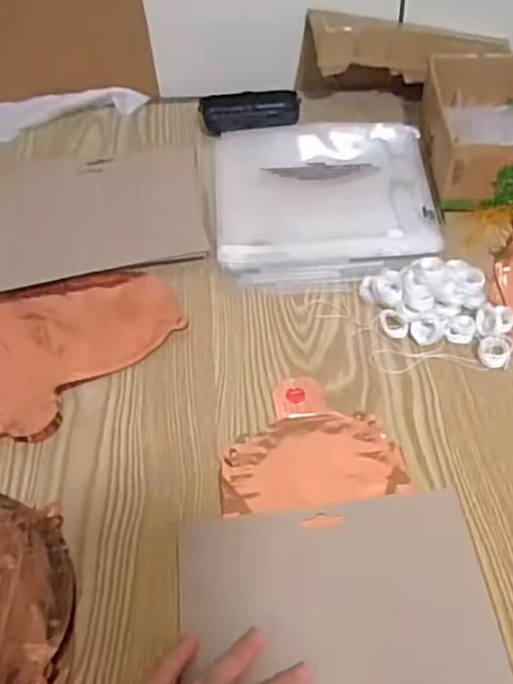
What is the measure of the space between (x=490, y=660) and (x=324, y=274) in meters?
0.349

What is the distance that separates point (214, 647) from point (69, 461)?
0.179m

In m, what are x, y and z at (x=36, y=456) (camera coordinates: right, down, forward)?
(-0.157, 0.085, 0.489)

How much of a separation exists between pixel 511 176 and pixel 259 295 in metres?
0.269

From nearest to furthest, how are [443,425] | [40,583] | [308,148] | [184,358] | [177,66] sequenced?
[40,583]
[443,425]
[184,358]
[308,148]
[177,66]

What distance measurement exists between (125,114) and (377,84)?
30.5cm

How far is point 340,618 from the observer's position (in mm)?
389

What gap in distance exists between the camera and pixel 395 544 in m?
0.417

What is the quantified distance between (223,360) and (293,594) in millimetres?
206

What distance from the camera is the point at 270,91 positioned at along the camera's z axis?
804mm

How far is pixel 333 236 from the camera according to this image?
613mm

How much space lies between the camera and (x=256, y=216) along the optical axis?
635 millimetres

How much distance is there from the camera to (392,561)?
0.410m

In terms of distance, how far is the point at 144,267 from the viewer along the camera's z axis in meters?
0.627

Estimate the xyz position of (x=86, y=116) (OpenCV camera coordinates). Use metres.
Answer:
(-0.192, -0.258, 0.810)

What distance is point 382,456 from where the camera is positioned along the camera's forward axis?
46.0 cm

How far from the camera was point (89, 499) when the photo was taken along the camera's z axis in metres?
0.464

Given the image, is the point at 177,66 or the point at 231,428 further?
the point at 177,66

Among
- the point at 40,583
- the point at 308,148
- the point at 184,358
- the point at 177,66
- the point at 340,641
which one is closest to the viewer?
the point at 340,641

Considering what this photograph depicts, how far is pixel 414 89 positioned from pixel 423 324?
1.297 ft

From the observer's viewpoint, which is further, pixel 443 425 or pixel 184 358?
pixel 184 358

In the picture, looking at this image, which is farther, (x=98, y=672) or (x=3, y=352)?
(x=3, y=352)

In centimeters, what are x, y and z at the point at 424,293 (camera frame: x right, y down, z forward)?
(14.3, -4.0, 54.1)
